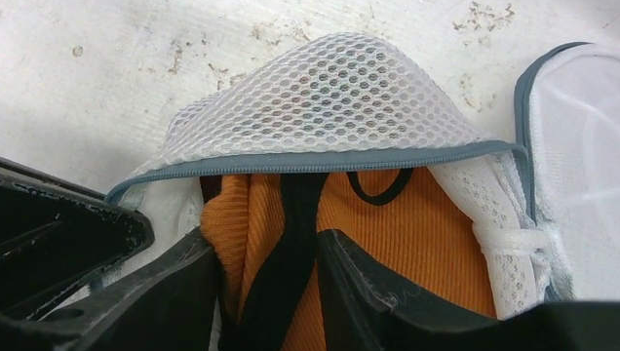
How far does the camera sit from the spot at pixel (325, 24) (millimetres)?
258 mm
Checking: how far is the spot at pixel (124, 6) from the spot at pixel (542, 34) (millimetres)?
254 mm
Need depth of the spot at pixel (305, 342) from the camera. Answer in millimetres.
148 mm
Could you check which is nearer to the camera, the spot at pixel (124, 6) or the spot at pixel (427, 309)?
The spot at pixel (427, 309)
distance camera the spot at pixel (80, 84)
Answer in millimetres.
243 mm
